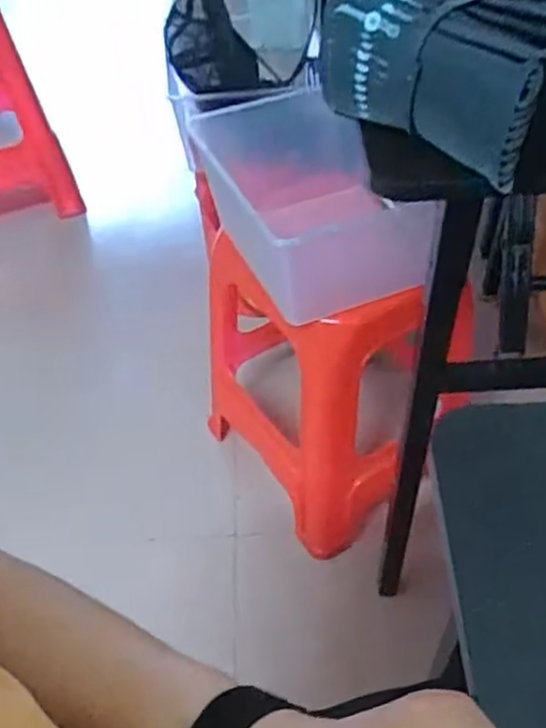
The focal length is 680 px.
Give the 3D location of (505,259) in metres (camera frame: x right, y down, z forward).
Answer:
(0.237, -0.098, 0.723)

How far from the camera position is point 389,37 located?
1.943 feet

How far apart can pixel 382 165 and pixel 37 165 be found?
4.058ft

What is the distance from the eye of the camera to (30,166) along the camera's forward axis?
168.2 cm

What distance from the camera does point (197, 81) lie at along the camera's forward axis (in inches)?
52.67

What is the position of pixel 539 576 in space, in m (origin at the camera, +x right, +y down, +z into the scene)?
(0.218, 0.175, 0.527)

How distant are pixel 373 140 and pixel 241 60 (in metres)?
0.779

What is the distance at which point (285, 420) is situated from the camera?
4.279 ft

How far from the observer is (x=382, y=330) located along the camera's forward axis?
0.897 meters

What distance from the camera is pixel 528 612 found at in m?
0.530

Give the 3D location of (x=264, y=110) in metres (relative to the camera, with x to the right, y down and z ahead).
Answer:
(-0.012, -0.427, 1.335)

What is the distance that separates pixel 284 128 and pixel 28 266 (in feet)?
2.760

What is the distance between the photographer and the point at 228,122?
136.4 centimetres

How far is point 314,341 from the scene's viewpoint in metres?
0.919

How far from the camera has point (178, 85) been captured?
4.375ft
